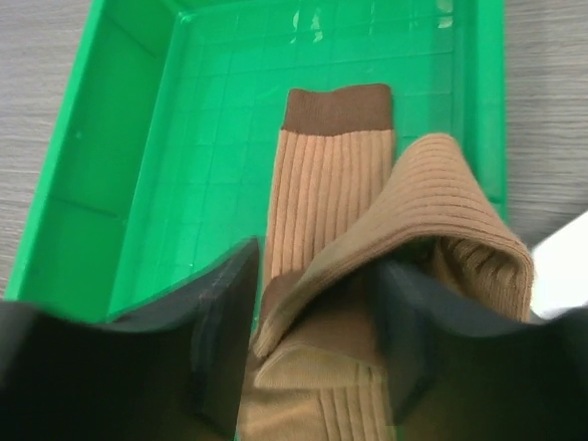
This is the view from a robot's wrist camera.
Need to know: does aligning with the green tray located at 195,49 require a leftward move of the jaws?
yes
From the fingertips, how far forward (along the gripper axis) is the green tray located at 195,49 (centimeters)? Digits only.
19.7
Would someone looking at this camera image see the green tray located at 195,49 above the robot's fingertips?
yes
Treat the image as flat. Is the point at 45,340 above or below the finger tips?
below
